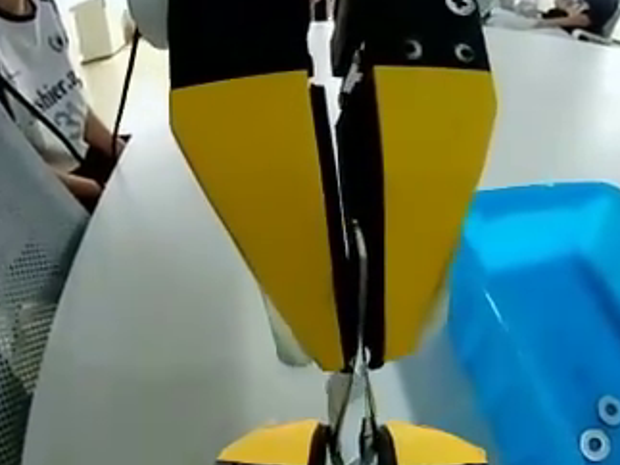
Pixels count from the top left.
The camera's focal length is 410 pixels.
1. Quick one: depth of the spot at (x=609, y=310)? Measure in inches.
Around 6.8 in
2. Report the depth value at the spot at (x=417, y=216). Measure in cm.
Around 5.9 cm
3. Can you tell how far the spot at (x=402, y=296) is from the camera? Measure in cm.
Around 6.1 cm
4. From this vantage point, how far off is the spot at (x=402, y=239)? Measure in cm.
Around 5.9 cm
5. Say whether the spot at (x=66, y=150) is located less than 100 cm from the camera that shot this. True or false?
True
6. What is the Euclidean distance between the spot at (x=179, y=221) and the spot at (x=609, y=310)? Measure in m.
Around 0.266 m
